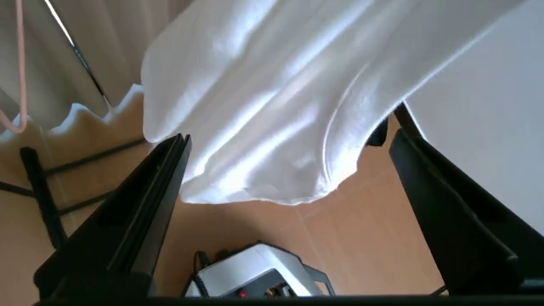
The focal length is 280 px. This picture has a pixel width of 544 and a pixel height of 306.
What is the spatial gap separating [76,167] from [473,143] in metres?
1.777

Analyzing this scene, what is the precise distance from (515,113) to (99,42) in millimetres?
1569

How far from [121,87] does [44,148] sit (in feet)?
1.263

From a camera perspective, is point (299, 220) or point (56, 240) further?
point (299, 220)

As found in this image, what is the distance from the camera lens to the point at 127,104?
1249 millimetres

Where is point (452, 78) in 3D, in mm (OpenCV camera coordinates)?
(881, -361, 1329)

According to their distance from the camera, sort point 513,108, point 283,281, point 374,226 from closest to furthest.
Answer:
point 283,281, point 513,108, point 374,226

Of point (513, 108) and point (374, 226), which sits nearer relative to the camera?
point (513, 108)

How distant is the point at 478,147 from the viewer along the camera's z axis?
1.307 m

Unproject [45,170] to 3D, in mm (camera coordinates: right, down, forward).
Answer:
(-875, 66, 1081)

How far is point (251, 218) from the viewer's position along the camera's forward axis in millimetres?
1255

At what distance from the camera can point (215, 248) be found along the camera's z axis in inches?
46.25

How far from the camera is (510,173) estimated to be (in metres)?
1.215

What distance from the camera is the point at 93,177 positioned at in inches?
44.40

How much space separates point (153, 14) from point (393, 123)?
1397 millimetres

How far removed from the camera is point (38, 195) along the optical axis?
3.379 ft

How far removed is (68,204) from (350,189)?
1.255 metres

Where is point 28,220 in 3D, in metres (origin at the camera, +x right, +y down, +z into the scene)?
(-0.892, 0.249, 1.025)

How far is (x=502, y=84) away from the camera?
1.144 meters

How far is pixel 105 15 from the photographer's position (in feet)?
2.669

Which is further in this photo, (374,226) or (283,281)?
(374,226)

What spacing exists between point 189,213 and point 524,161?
4.670ft

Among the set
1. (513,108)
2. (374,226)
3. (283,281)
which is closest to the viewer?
(283,281)
